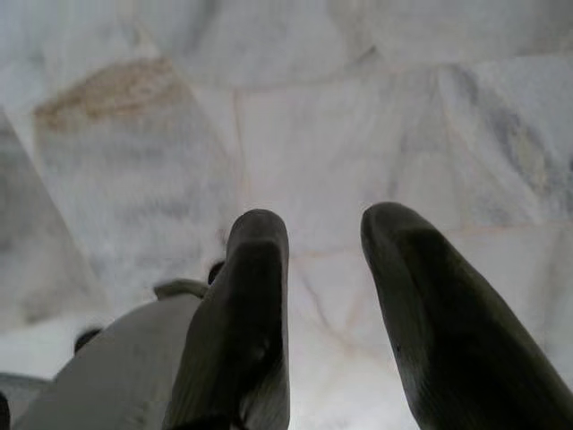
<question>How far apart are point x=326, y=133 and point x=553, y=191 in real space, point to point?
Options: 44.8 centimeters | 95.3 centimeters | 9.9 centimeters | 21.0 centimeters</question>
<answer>44.8 centimeters</answer>
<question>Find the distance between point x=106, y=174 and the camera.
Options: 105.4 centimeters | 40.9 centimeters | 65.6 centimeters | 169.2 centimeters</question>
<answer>65.6 centimeters</answer>
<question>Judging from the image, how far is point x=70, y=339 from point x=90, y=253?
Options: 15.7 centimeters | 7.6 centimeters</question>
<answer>15.7 centimeters</answer>
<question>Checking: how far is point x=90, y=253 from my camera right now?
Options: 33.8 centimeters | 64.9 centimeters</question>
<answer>64.9 centimeters</answer>
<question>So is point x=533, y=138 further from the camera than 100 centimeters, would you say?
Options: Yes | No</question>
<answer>No</answer>
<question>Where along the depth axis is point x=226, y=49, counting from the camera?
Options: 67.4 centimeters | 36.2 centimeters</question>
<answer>67.4 centimeters</answer>
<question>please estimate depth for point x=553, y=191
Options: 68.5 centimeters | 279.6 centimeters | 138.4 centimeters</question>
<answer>68.5 centimeters</answer>
